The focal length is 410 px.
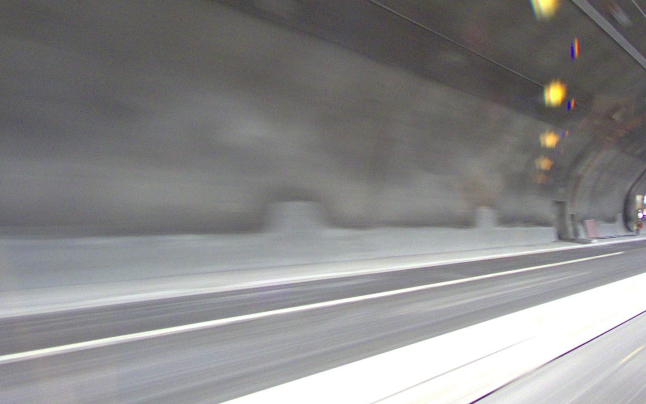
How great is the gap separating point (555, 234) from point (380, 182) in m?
13.4

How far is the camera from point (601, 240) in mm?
22547

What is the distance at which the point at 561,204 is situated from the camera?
2310 centimetres

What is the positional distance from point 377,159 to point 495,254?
5.90m

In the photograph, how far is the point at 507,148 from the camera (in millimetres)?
17079

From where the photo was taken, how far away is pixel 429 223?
14.7 m

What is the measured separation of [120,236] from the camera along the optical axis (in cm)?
847

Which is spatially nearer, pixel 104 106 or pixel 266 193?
pixel 104 106

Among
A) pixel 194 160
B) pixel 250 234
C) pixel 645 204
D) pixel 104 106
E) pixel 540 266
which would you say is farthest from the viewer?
pixel 645 204

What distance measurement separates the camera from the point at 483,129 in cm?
1527

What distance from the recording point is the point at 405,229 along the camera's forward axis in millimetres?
13803

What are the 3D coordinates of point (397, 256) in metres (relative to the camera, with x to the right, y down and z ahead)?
(2.36, 1.67, 12.74)

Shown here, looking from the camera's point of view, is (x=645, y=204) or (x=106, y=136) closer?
(x=106, y=136)

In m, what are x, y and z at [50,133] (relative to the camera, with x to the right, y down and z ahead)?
(-5.00, -1.21, 7.78)

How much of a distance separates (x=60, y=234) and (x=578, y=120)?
66.7 ft

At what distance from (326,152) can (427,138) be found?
421 cm

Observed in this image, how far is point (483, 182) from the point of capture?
55.6ft

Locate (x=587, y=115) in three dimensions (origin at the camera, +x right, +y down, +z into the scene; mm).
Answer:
(12183, -3830, 18322)

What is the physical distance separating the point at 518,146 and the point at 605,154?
9586 mm

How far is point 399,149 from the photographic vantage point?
1338 centimetres

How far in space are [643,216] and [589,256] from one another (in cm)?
2078

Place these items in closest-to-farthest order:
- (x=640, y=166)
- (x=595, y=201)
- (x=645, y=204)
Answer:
(x=595, y=201)
(x=640, y=166)
(x=645, y=204)

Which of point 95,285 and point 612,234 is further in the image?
point 612,234
